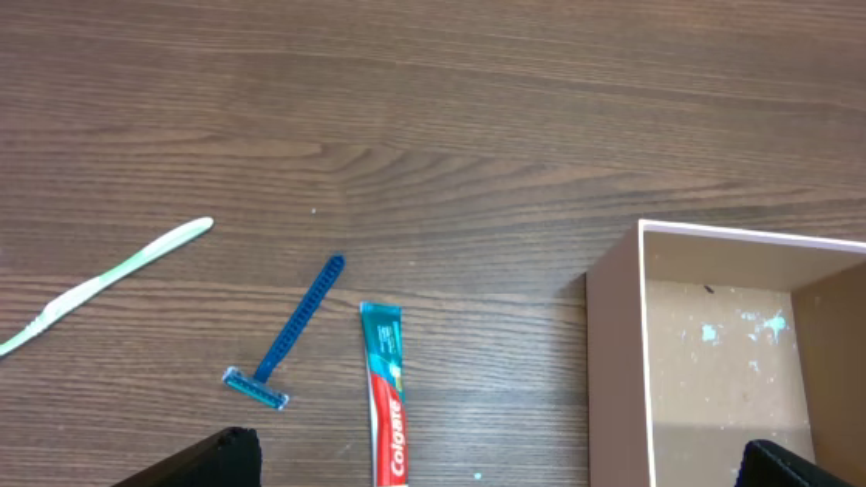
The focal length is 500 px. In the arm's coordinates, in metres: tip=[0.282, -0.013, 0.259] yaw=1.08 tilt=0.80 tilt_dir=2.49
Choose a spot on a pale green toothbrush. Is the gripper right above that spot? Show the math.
Pale green toothbrush: at (190, 231)
Going straight down, the gripper lands at: (430, 454)
Error right in the image: about -0.182 m
Error up in the image: about 0.151 m
Image right, in the arm's axes = (cos(yaw), sin(yaw)) = (cos(1.08), sin(1.08)) = (0.471, 0.882)
Image up, in the arm's axes = (-sin(yaw), cos(yaw)) = (-0.882, 0.471)
Move = error right * image right + error up * image up = -0.182 * (0.471, 0.882) + 0.151 * (-0.882, 0.471) = (-0.219, -0.089) m
Target = tip + move = (0.282, -0.013) + (-0.219, -0.089) = (0.063, -0.102) m
Length of the move = sqrt((-0.219)^2 + (-0.089)^2) = 0.236 m
Lined up (within 0.02 m)? 0.236 >= 0.02, so no
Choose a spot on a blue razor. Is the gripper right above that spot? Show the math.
Blue razor: at (245, 384)
Going straight down, the gripper lands at: (430, 454)
Error right in the image: about -0.126 m
Error up in the image: about 0.043 m
Image right, in the arm's axes = (cos(yaw), sin(yaw)) = (cos(1.08), sin(1.08)) = (0.471, 0.882)
Image up, in the arm's axes = (-sin(yaw), cos(yaw)) = (-0.882, 0.471)
Move = error right * image right + error up * image up = -0.126 * (0.471, 0.882) + 0.043 * (-0.882, 0.471) = (-0.097, -0.091) m
Target = tip + move = (0.282, -0.013) + (-0.097, -0.091) = (0.185, -0.104) m
Length of the move = sqrt((-0.097)^2 + (-0.091)^2) = 0.133 m
Lined up (within 0.02 m)? 0.133 >= 0.02, so no
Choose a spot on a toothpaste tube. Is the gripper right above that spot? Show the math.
Toothpaste tube: at (379, 316)
Going straight down, the gripper lands at: (430, 454)
Error right in the image: about -0.041 m
Error up in the image: about 0.092 m
Image right, in the arm's axes = (cos(yaw), sin(yaw)) = (cos(1.08), sin(1.08)) = (0.471, 0.882)
Image up, in the arm's axes = (-sin(yaw), cos(yaw)) = (-0.882, 0.471)
Move = error right * image right + error up * image up = -0.041 * (0.471, 0.882) + 0.092 * (-0.882, 0.471) = (-0.100, 0.007) m
Target = tip + move = (0.282, -0.013) + (-0.100, 0.007) = (0.182, -0.006) m
Length of the move = sqrt((-0.100)^2 + 0.007^2) = 0.100 m
Lined up (within 0.02 m)? 0.100 >= 0.02, so no
